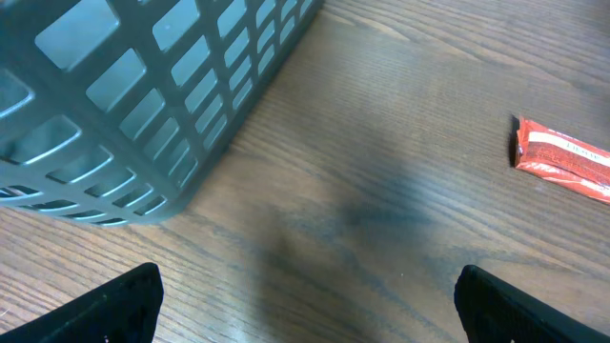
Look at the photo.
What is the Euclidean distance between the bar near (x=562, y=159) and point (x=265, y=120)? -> 24.2 cm
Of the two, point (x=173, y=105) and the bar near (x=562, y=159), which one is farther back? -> the bar near (x=562, y=159)
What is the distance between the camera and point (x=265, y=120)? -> 26.6 cm
